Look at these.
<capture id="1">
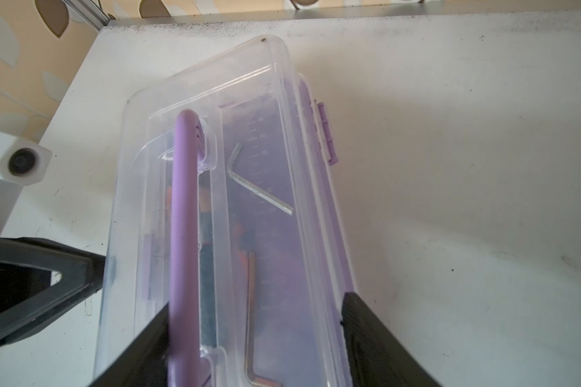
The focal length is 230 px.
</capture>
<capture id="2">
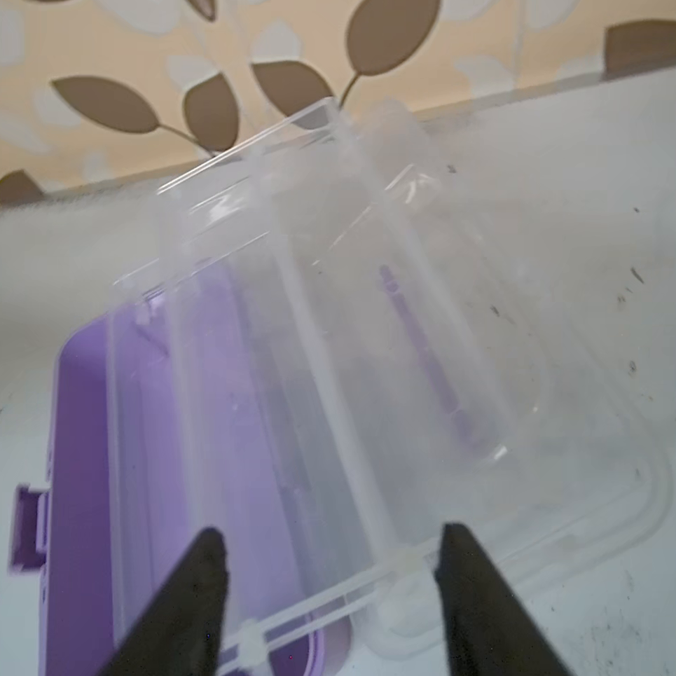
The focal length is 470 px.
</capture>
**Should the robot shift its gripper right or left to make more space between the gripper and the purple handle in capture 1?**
Right

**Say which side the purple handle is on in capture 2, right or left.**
Left

